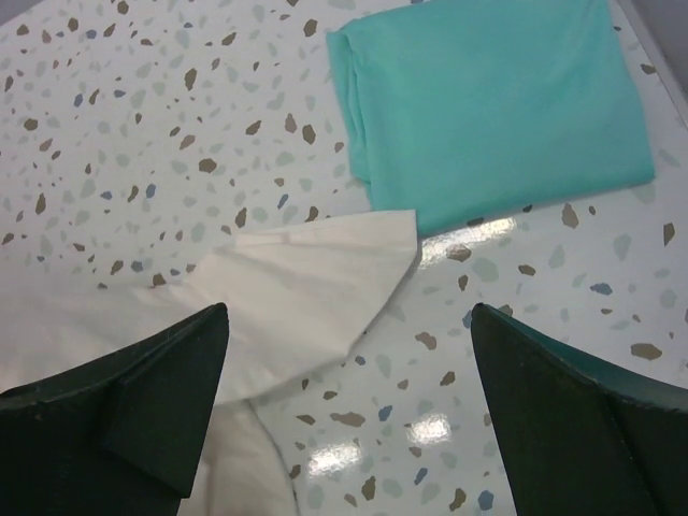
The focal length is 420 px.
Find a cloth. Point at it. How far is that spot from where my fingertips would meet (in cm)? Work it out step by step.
Where the fingertips would meet: pixel (348, 315), depth: about 14.9 cm
Cloth: pixel (486, 106), depth: about 34.6 cm
Ahead = object depth - fingertip depth = 34.6 - 14.9 = 19.7 cm
Right of the fingertips: about 11.1 cm
Down from the fingertips: about -14.7 cm
Straight-line distance = sqrt(ahead^2 + right^2 + down^2) = sqrt(19.7^2 + 11.1^2 + (-14.7)^2) = 27.0 cm
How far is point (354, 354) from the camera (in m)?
0.376
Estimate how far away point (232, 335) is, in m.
0.389
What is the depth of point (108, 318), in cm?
43.8
